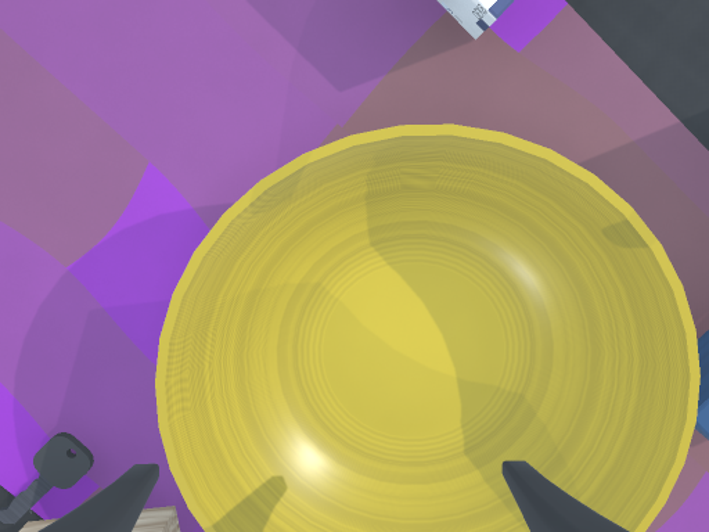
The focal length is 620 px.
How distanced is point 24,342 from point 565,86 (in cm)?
22.3

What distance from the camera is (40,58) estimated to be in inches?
8.59

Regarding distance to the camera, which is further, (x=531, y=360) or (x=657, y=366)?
(x=531, y=360)

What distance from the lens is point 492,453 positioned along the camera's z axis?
0.235 m

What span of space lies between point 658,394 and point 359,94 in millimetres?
141

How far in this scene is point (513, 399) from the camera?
23.4 cm

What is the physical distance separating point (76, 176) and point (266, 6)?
92 mm

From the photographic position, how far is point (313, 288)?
0.227 metres

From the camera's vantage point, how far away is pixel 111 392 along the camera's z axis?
0.241m

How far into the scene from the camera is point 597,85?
0.218 meters

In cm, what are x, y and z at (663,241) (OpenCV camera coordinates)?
(11.4, -0.9, 22.8)

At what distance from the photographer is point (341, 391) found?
236 mm

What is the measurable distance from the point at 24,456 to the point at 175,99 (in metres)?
0.154

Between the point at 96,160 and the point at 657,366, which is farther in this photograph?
the point at 96,160

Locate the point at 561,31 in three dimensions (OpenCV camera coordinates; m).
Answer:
(0.072, -0.082, 0.215)

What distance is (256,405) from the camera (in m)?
0.223

